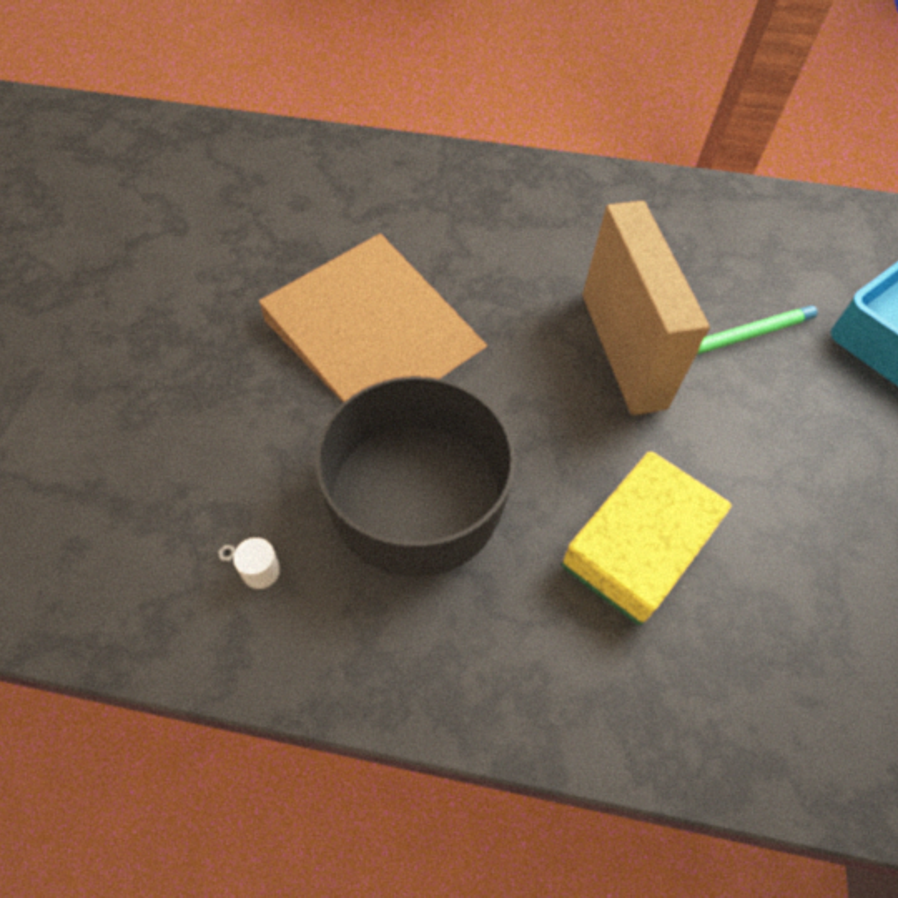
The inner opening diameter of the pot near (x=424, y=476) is 0.12 m.
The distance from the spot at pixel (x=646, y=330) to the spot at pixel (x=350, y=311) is 0.22 m.
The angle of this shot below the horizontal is 58°.
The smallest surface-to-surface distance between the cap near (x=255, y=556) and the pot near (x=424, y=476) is 0.04 m.
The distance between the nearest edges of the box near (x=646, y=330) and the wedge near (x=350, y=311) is 0.09 m.
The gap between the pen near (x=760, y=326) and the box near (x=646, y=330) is 0.01 m.
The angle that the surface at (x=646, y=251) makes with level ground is 0°.
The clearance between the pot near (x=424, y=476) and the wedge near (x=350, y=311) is 0.01 m.
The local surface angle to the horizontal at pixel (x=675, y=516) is 0°.
